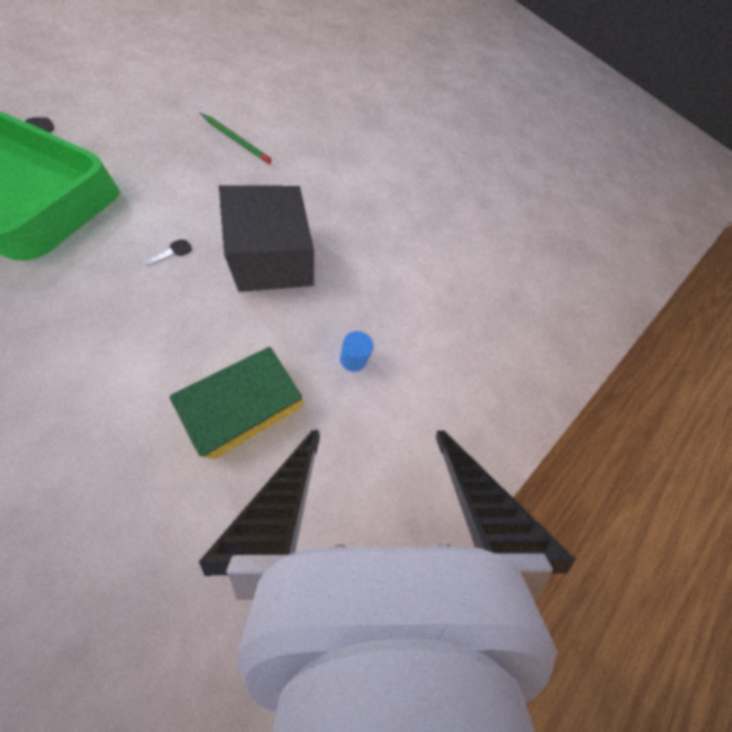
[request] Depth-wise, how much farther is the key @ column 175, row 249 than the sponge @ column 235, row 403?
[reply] approximately 83 mm
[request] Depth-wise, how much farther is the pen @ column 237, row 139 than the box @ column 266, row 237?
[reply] approximately 123 mm
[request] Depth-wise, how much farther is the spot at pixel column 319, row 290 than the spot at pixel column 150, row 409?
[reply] approximately 83 mm
